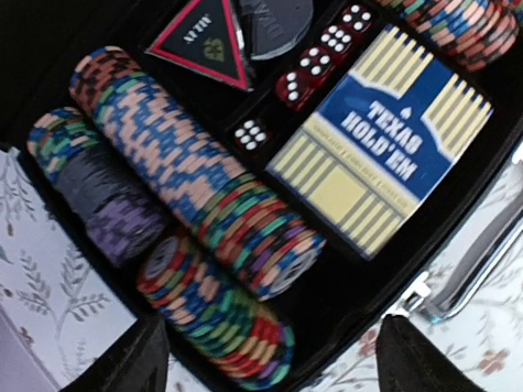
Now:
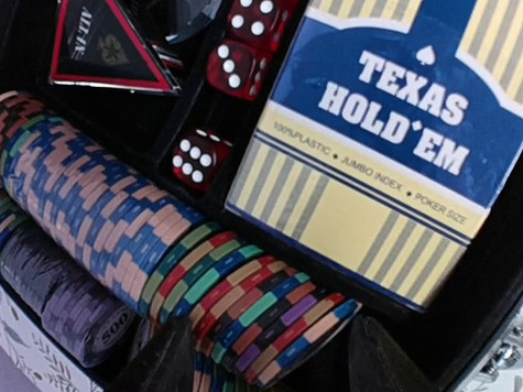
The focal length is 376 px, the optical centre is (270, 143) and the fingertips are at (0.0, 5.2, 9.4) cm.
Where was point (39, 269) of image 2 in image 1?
[102, 180]
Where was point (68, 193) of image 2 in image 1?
[165, 129]
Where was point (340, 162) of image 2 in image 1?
[345, 157]
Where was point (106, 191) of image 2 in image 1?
[193, 135]
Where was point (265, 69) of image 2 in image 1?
[311, 95]
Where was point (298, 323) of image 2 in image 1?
[292, 240]
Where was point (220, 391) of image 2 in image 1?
[223, 295]
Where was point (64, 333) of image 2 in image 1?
[113, 230]
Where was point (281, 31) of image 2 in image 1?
[327, 76]
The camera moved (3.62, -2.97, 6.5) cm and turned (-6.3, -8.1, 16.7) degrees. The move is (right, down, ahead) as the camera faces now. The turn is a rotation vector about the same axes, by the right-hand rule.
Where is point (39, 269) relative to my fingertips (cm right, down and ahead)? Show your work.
Match in image 1: (102, 180)
Lens distortion: too large to triangulate
Depth ≈ 11.9 cm
Right of the camera ≈ -8.8 cm
Down from the camera ≈ 4.8 cm
Offset = (right, down, depth) - fingertips = (-8.8, 4.8, 11.9) - (0.0, 5.2, 9.4) = (-8.8, -0.4, 2.5) cm
Between the fingers? no
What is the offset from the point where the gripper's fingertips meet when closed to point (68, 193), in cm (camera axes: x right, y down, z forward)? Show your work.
Match in image 1: (165, 129)
Lens distortion: too large to triangulate
Depth ≈ 10.5 cm
Right of the camera ≈ -6.3 cm
Down from the camera ≈ 1.5 cm
Offset = (right, down, depth) - fingertips = (-6.3, 1.5, 10.5) - (0.0, 5.2, 9.4) = (-6.3, -3.7, 1.1) cm
Between the fingers? no
